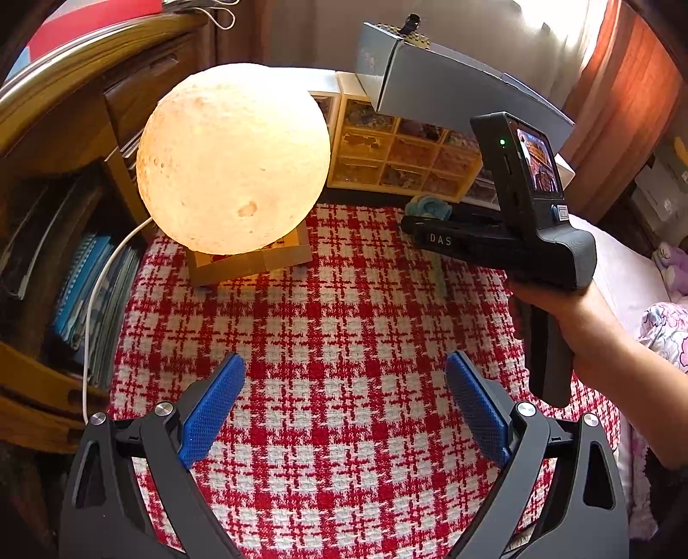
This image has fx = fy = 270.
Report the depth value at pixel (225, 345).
Approximately 17.8 centimeters
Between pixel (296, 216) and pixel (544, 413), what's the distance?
Approximately 28.5 centimeters
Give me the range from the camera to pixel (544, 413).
Approximately 18.1 centimeters
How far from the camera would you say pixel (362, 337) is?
Approximately 20.1 centimeters
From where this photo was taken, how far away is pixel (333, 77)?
Approximately 22.0 centimeters
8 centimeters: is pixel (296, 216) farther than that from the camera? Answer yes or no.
Yes
